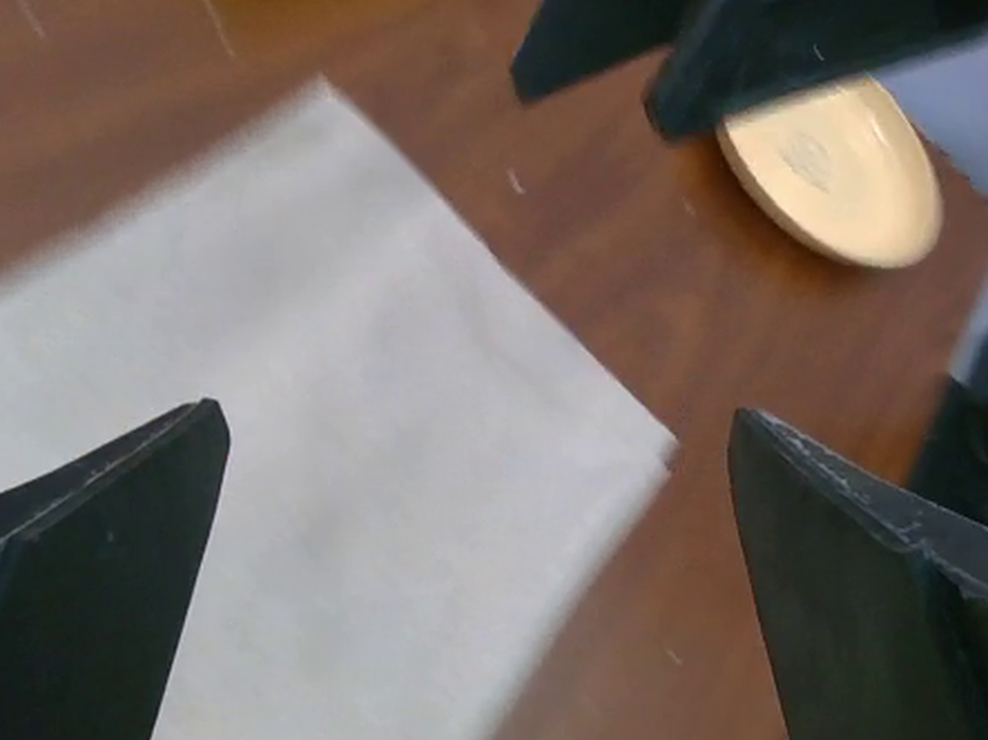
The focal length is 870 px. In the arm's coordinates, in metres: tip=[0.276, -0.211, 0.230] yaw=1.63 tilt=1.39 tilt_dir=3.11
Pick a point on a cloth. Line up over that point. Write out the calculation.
Cloth: pixel (440, 462)
Where the gripper would land: (245, 614)
Error right in the picture ≈ 0.073 m
Error up in the picture ≈ 0.067 m
Picture right, in the arm's axes = (cos(yaw), sin(yaw)) = (cos(1.63), sin(1.63)) = (-0.059, 0.998)
Picture up, in the arm's axes = (-sin(yaw), cos(yaw)) = (-0.998, -0.059)
Move = error right * picture right + error up * picture up = 0.073 * (-0.059, 0.998) + 0.067 * (-0.998, -0.059) = (-0.071, 0.069) m
New position = tip + move = (0.276, -0.211) + (-0.071, 0.069) = (0.205, -0.142) m
Length of the move = sqrt((-0.071)^2 + 0.069^2) = 0.099 m
Lined up to begin with (within 0.02 m)? 0.099 >= 0.02, so no
